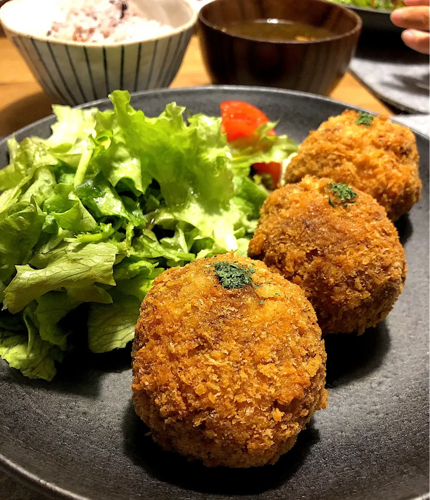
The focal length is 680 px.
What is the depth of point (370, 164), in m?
0.302
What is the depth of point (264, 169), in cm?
35.1
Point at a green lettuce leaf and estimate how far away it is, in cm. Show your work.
Pixel: (61, 272)
Endpoints: (4, 292), (116, 252)
Size in pixels = √((116 - 4)² + (292 - 252)²) = 119 px
Physical size ≈ 4.4 cm
Depth = focal length × physical size / size in pixels = 680 × 4.4 / 119 = 25.1 cm
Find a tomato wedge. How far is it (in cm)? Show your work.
Pixel: (245, 127)
Endpoints: (228, 100), (278, 180)
Size in pixels = √((278 - 228)² + (180 - 100)²) = 94 px
Physical size ≈ 4.9 cm
Depth = focal length × physical size / size in pixels = 680 × 4.9 / 94 = 35.4 cm
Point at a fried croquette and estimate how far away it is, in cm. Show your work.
Pixel: (227, 361)
Endpoints: (209, 258), (245, 466)
Size in pixels = √((245 - 209)² + (466 - 258)²) = 211 px
Physical size ≈ 6.9 cm
Depth = focal length × physical size / size in pixels = 680 × 6.9 / 211 = 22.2 cm
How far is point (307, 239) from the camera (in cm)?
26.6
